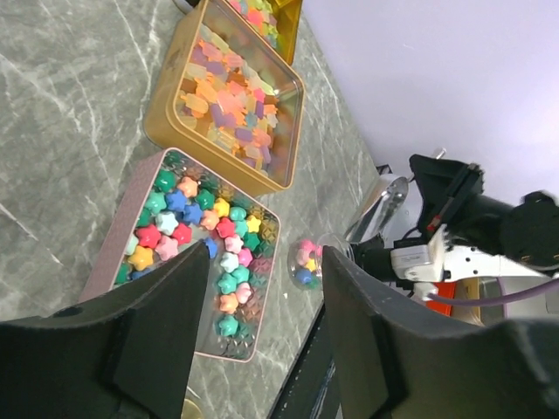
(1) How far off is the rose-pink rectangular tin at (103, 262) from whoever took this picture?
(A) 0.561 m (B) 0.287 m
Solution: (B) 0.287 m
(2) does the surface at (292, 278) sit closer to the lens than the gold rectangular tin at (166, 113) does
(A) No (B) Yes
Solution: (A) No
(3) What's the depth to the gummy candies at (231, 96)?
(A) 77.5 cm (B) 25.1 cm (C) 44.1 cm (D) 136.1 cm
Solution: (C) 44.1 cm
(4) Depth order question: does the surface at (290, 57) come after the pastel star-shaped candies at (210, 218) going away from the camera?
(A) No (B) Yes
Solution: (B) Yes
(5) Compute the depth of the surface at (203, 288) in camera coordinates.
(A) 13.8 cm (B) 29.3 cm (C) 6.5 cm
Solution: (A) 13.8 cm
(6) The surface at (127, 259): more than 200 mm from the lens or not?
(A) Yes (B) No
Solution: (A) Yes
